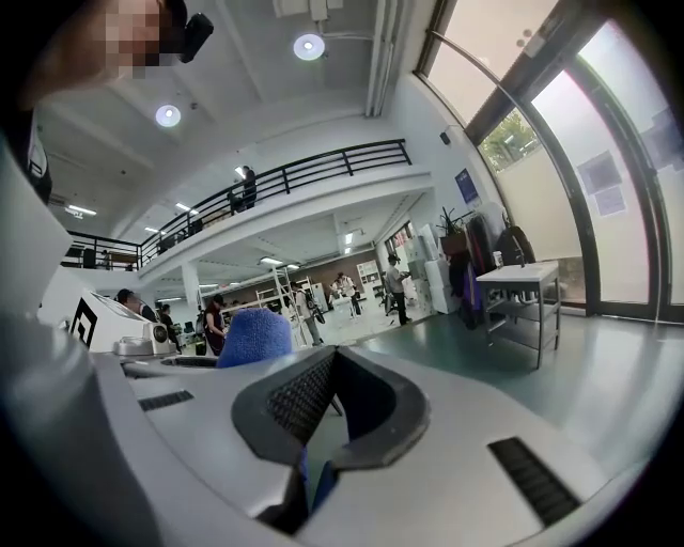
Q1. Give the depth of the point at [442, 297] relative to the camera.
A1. 2.60m

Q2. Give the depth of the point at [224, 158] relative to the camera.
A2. 3.12m

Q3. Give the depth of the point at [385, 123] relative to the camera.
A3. 2.98m

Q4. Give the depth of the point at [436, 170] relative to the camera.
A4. 2.33m

